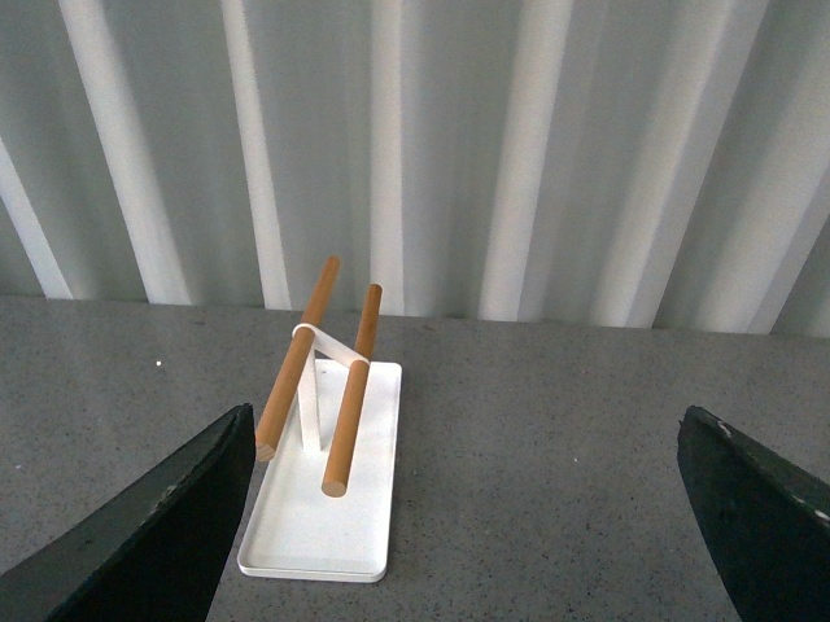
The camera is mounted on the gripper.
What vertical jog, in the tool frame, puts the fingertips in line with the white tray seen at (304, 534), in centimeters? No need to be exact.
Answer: down by 27
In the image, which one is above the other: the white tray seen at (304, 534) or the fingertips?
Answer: the fingertips
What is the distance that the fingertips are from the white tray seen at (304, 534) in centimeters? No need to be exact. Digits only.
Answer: 34
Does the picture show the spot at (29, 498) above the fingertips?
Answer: no
